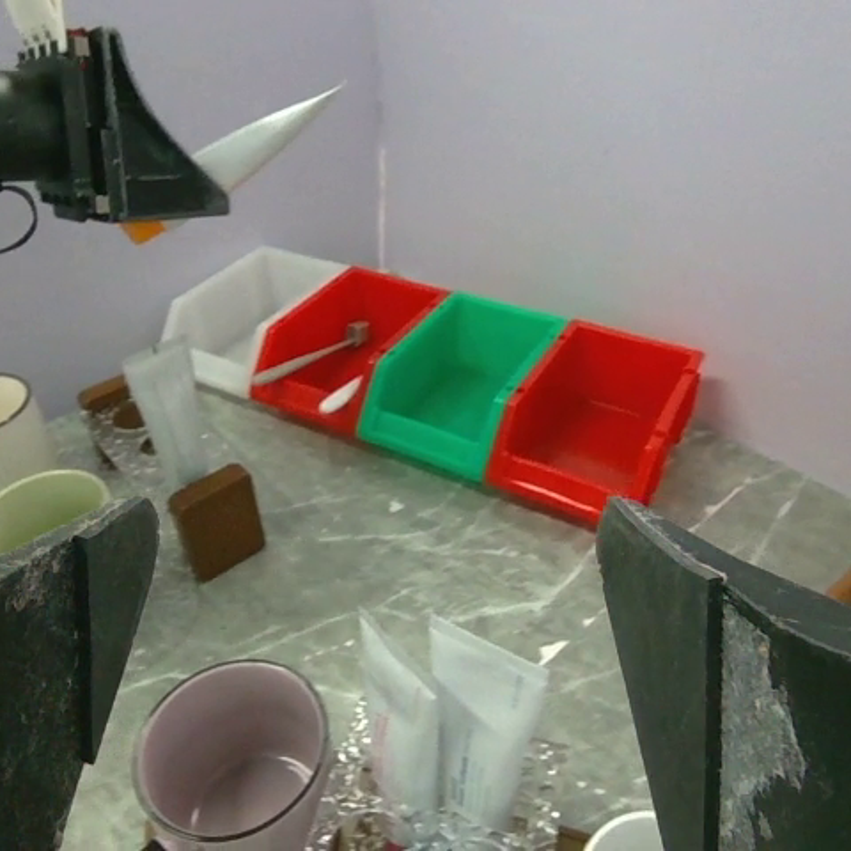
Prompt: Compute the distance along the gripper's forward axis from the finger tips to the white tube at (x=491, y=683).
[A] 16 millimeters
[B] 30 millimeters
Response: B

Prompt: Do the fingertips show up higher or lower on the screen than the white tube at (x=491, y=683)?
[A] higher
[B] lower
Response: A

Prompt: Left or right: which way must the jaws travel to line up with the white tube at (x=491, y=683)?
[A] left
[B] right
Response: B

